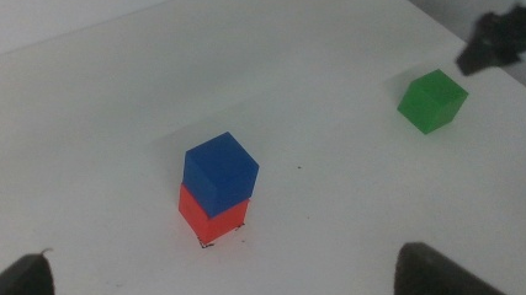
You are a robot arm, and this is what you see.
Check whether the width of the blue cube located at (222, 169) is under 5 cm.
no
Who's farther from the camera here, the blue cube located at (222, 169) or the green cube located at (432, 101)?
the green cube
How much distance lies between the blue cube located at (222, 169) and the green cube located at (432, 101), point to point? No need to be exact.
approx. 31 cm
